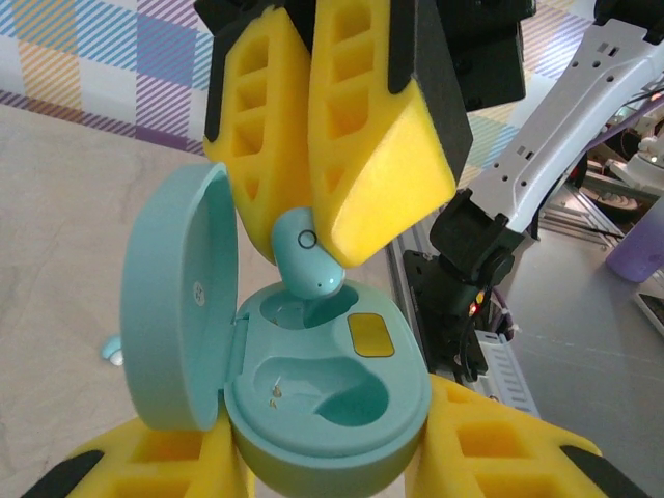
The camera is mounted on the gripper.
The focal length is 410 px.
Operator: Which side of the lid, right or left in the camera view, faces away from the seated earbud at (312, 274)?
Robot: left
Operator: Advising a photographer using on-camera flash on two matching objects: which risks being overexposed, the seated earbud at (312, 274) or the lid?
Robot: the lid
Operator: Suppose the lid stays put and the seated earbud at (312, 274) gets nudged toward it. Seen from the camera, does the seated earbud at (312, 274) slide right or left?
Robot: left
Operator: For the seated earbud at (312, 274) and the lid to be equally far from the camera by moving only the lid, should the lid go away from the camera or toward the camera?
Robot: away from the camera
